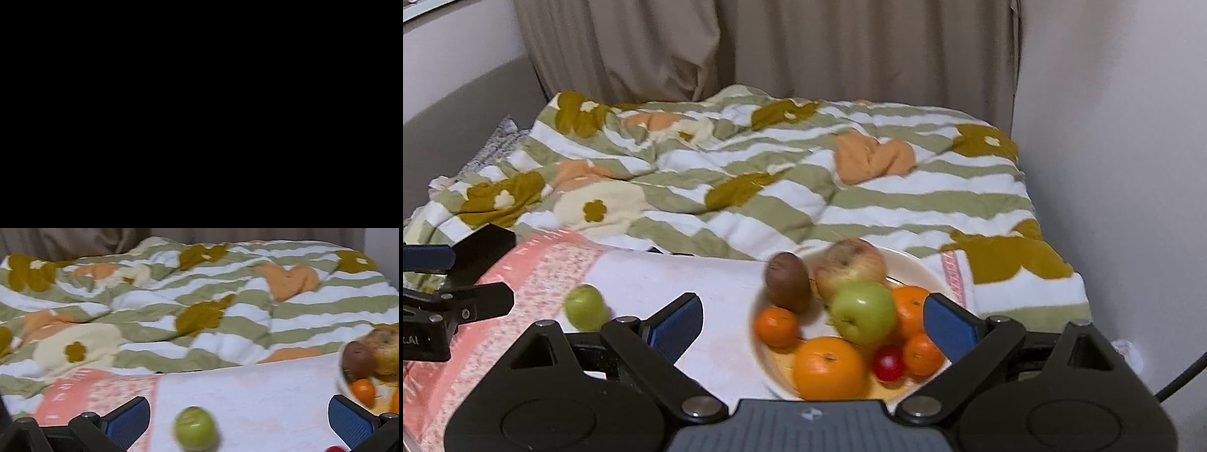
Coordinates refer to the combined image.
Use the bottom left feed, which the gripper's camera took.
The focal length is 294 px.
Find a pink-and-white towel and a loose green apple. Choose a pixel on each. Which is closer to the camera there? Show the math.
Pink-and-white towel: pixel (264, 394), depth ≈ 40.0 cm
Loose green apple: pixel (195, 429), depth ≈ 30.9 cm
Depths: 30.9 < 40.0
Answer: loose green apple
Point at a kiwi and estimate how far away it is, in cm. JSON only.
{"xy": [358, 360], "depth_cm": 36.1}
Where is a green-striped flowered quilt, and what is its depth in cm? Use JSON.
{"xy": [169, 303], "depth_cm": 90.0}
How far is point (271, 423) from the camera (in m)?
0.359
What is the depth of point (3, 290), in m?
0.864
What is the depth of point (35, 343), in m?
0.729
